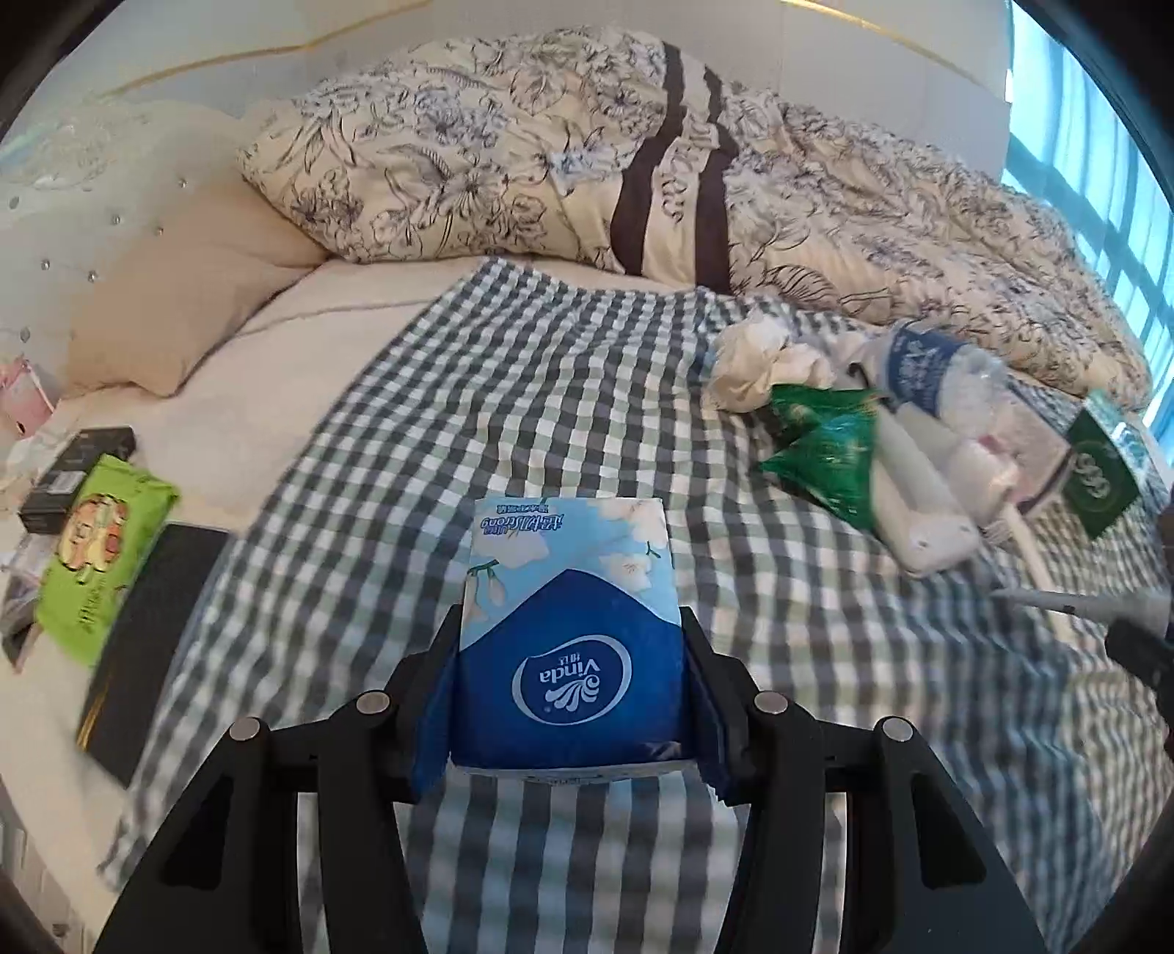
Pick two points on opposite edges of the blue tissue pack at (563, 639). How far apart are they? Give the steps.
True size ≈ 4.9 cm
Edge pixels: (460, 639), (682, 641)
Size in pixels = √((682 - 460)² + (641 - 639)²) = 222 px
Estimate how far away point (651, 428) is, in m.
0.246
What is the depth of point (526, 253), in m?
0.459
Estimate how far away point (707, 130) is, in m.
0.487
